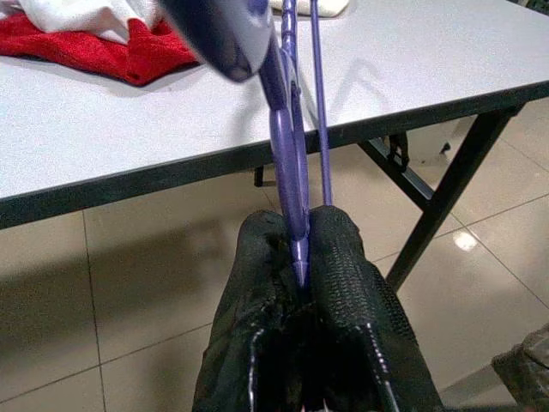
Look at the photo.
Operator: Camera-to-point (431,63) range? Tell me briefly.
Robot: The distance between the lens and point (431,63) is 10.2 inches.
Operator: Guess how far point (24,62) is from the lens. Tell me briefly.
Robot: The depth of point (24,62) is 8.1 inches.
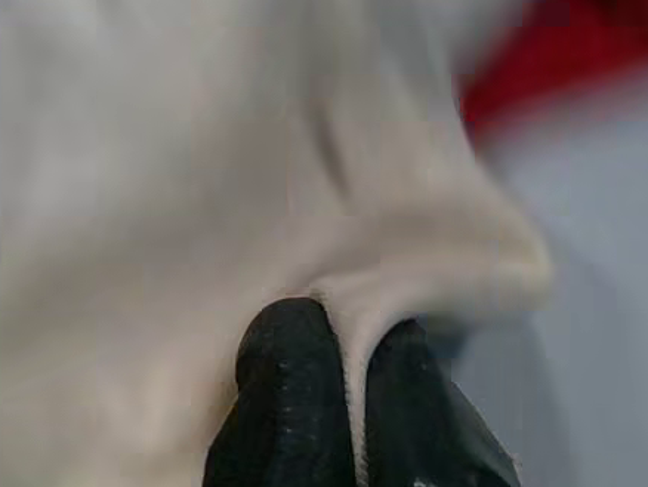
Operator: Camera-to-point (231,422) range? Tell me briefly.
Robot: The distance between the lens and point (231,422) is 2.6 inches.
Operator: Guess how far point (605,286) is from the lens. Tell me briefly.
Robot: The depth of point (605,286) is 6.7 inches.
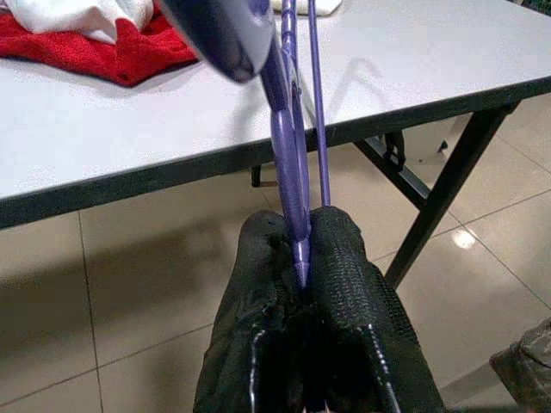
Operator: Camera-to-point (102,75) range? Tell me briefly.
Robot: The distance between the lens and point (102,75) is 7.8 inches.
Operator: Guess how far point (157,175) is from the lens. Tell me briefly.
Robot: The depth of point (157,175) is 6.4 inches.
